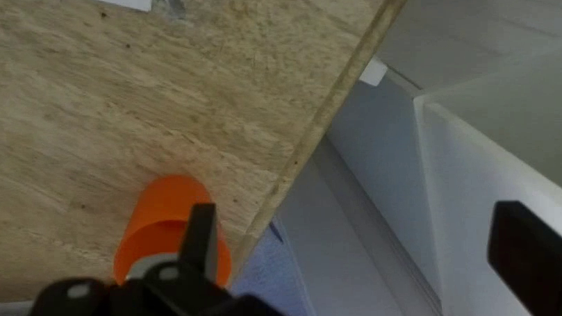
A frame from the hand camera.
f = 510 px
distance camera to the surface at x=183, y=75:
14 inches
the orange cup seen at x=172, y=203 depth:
13 inches
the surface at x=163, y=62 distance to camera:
14 inches
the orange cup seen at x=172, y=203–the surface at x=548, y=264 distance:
10 inches
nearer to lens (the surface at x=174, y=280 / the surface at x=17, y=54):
The surface at x=174, y=280
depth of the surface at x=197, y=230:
5 inches
